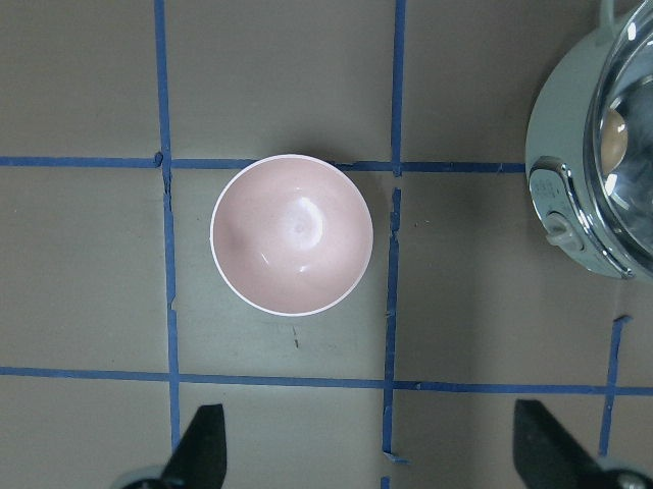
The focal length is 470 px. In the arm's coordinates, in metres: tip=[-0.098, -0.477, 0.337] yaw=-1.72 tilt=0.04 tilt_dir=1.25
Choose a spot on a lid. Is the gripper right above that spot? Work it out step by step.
Lid: pixel (619, 117)
Where the gripper would land: (356, 277)
Error right in the image ≈ 0.228 m
Error up in the image ≈ 0.136 m
Image right, in the arm's axes = (cos(yaw), sin(yaw)) = (cos(-1.72), sin(-1.72)) = (-0.149, -0.989)
Image up, in the arm's axes = (-sin(yaw), cos(yaw)) = (0.989, -0.149)
Move = error right × image right + error up × image up = 0.228 × (-0.149, -0.989) + 0.136 × (0.989, -0.149) = (0.101, -0.246) m
Goal = tip + move = (-0.098, -0.477) + (0.101, -0.246) = (0.003, -0.723) m
Distance to move = √(0.101² + (-0.246)²) = 0.266 m
Lined up (within 0.02 m)? 0.266 ≥ 0.02, so no
